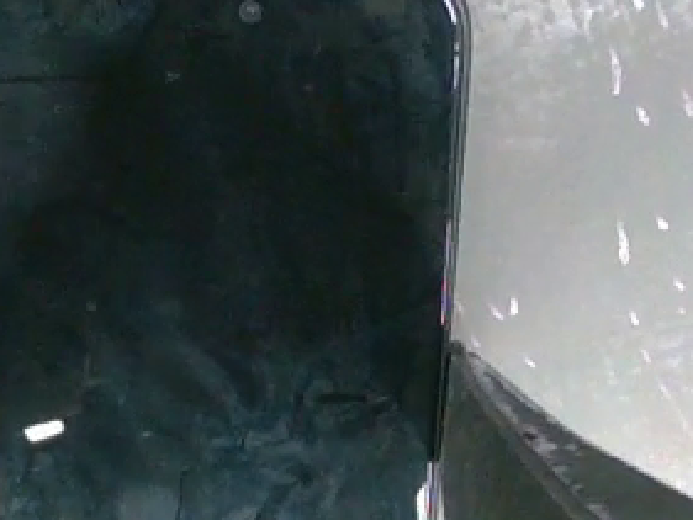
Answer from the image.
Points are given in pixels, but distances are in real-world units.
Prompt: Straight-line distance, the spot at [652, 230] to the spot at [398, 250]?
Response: 4.0 centimeters

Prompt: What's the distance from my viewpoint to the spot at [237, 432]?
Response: 14.7 centimeters

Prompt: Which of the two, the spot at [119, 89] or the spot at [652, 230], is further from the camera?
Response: The spot at [652, 230]

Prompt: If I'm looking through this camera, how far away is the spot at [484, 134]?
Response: 14.1 centimeters

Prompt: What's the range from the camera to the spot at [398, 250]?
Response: 13.9 centimeters

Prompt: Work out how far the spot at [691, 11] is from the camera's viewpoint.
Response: 13.7 centimeters

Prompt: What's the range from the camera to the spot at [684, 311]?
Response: 15.5 centimeters

